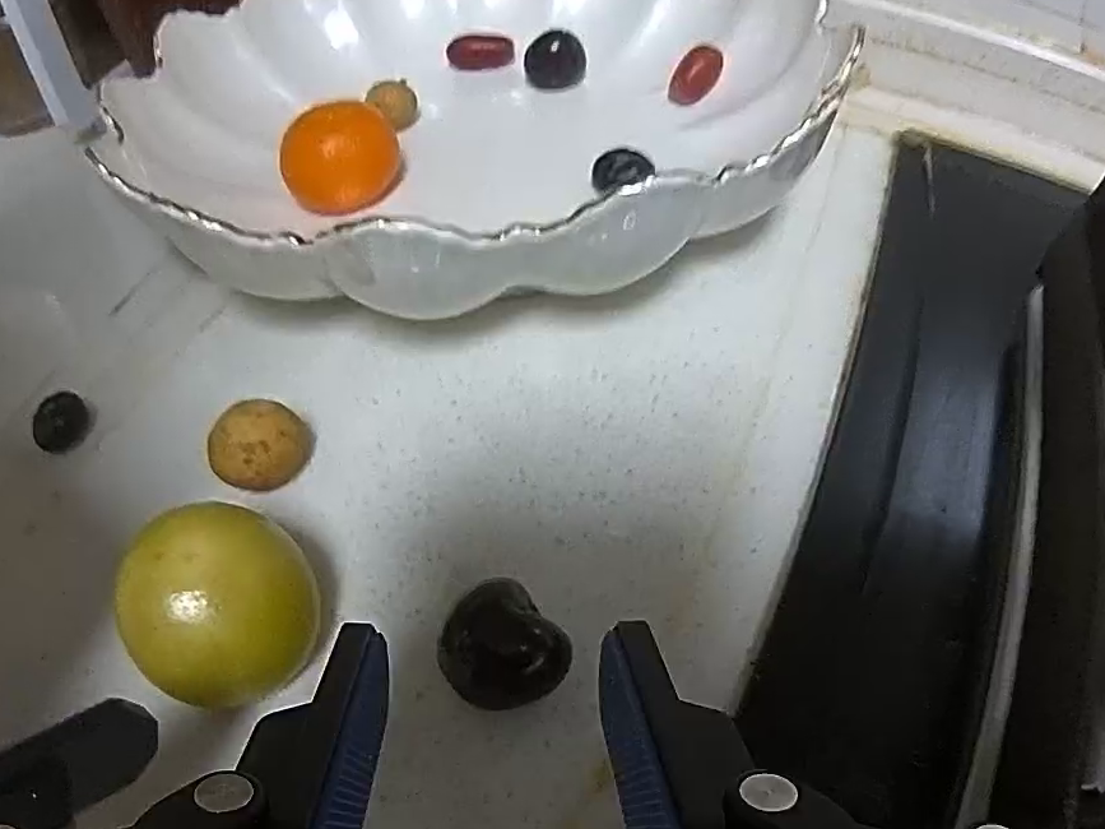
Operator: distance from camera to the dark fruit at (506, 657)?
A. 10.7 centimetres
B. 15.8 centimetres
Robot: B
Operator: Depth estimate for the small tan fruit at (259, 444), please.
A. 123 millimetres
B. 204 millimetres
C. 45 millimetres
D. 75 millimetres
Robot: B
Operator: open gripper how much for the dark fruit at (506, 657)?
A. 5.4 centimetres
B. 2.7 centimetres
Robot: B
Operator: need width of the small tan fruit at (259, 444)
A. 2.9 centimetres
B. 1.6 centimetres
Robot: A
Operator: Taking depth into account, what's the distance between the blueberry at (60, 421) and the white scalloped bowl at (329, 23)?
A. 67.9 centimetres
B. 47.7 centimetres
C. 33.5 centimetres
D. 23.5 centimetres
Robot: D
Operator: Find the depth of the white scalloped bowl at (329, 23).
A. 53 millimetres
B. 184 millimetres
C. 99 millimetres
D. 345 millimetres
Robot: D
